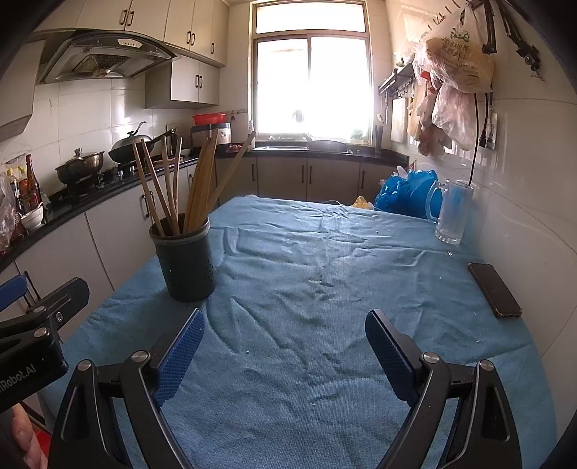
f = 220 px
Q1. The spot at (303, 86) vs the spot at (220, 421): how much deeper into the scene is the first?
A1. About 152.1 centimetres further away.

Q2. Would you say the blue cloth located at (324, 288) or the spot at (287, 162) is farther from the camera?
A2. The spot at (287, 162).

Q3. what depth is the spot at (324, 289) at
A3. About 30.4 centimetres.

Q4. Estimate how far from the lens the spot at (104, 259) is.
A4. 74.4 centimetres, roughly.

Q5. Can you tell how far the spot at (361, 417) is from the camera?
A5. Depth: 14.4 centimetres.

Q6. What depth does the camera see the spot at (375, 404) at?
A6. I'd say 15.4 centimetres.

Q7. What distance is there between the spot at (104, 259) and the blue cloth located at (324, 288)?
A7. About 95.9 centimetres, straight-line.

